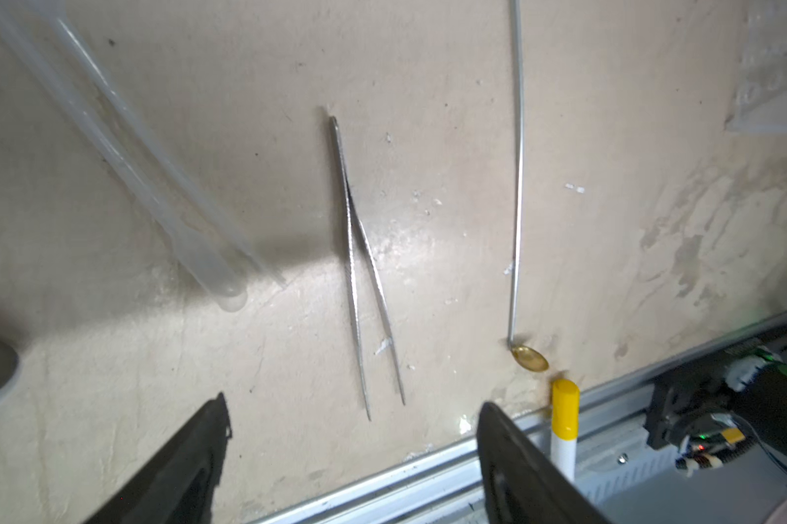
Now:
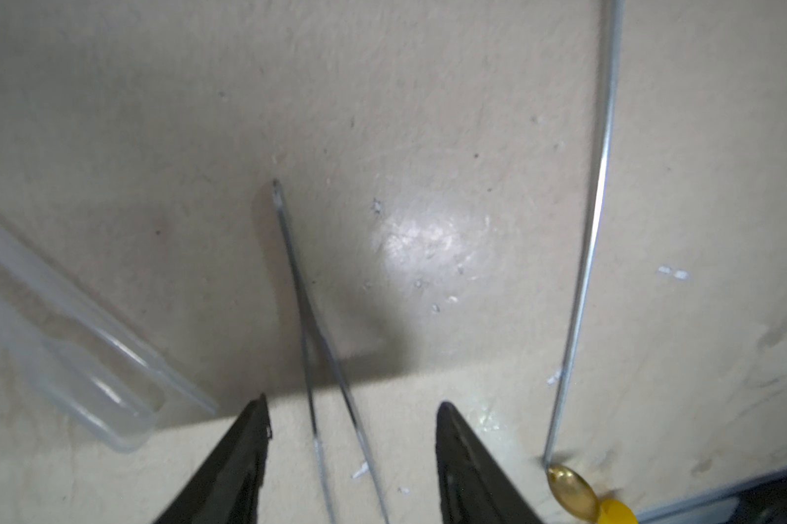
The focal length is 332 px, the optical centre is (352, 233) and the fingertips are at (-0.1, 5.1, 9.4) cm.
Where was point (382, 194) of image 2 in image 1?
[391, 129]
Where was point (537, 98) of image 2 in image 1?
[478, 69]
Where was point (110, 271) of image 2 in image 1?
[225, 181]
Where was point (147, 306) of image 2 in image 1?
[245, 207]
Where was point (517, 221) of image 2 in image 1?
[474, 150]
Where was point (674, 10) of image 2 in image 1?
[549, 18]
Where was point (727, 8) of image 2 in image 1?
[578, 17]
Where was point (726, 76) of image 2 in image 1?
[585, 56]
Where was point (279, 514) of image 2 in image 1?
[322, 388]
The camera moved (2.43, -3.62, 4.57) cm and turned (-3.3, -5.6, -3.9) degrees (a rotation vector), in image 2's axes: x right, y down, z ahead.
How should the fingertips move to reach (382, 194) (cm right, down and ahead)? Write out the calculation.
Same point in image 1: (391, 129)
Lens distortion: small, but non-square pixels can throw off triangulation
Estimated depth ≈ 8.4 cm
Right of the camera = (x - centre x) * depth / focal length = (382 - 352) * 8.4 / 332 = 0.8 cm
Down from the camera = (y - centre y) * depth / focal length = (194 - 233) * 8.4 / 332 = -1.0 cm
From the fingertips = (right, down, depth) - fingertips = (0.8, -1.0, 8.4) - (-0.1, 5.1, 9.4) = (0.9, -6.1, -1.0) cm
Between the fingers? no
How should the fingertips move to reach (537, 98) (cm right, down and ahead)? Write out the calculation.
Same point in image 1: (478, 69)
Lens distortion: small, but non-square pixels can throw off triangulation
Estimated depth ≈ 8.2 cm
Right of the camera ≈ 4.6 cm
Down from the camera ≈ -3.2 cm
From the fingertips = (right, down, depth) - fingertips = (4.6, -3.2, 8.2) - (-0.1, 5.1, 9.4) = (4.7, -8.3, -1.2) cm
Between the fingers? no
